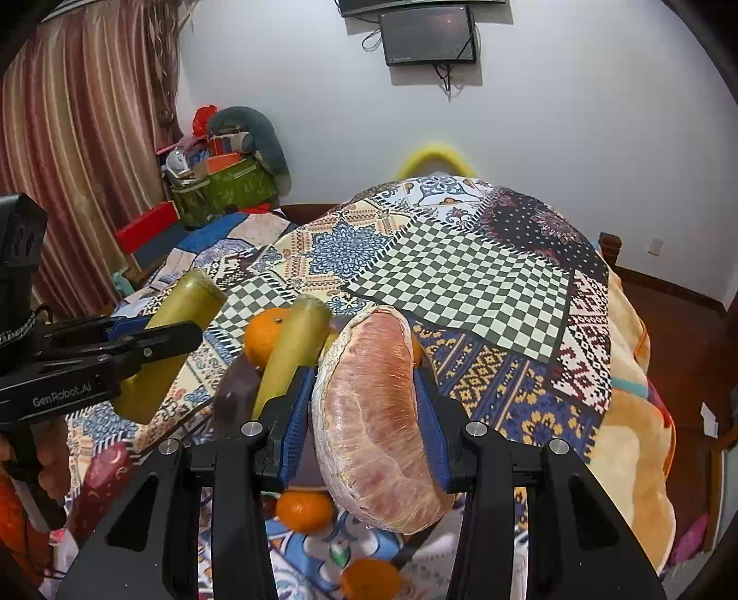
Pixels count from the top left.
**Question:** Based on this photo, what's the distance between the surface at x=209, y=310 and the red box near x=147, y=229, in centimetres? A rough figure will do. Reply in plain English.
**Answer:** Taking depth into account, the surface at x=209, y=310 and the red box near x=147, y=229 are 106 cm apart.

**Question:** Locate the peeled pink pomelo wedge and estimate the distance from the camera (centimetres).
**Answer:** x=373, y=416, 10 cm

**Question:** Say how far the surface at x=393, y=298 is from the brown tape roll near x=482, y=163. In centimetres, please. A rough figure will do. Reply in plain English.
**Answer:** This photo doesn't show any brown tape roll.

